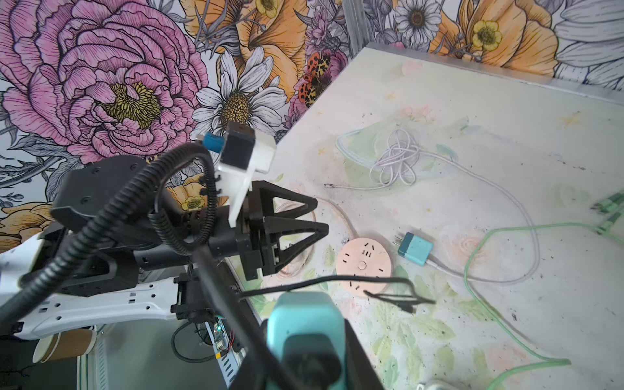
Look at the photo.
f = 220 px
Query: Depth to point 171,115, please. Reply in plain English.
Result: The distance between the lens and point 171,115 is 20.6 inches.
Query: What depth does the camera see point 422,209 at? Reply in plain English.
Result: The distance from the camera to point 422,209 is 16.6 inches.
Query: Give the depth of point 446,78 relative to the camera. Reply in plain English.
Result: Seen from the camera, point 446,78 lies at a depth of 20.2 inches.
Query: What's the camera's distance to point 547,49? Reply in plain English.
Result: The distance from the camera to point 547,49 is 16.2 inches.
Query: Can you estimate how far point 446,78 is from point 547,49? Reply in plain English.
Result: Point 547,49 and point 446,78 are 6.3 inches apart.
Query: Does point 70,257 lie beyond 3 inches of the camera?
Result: yes
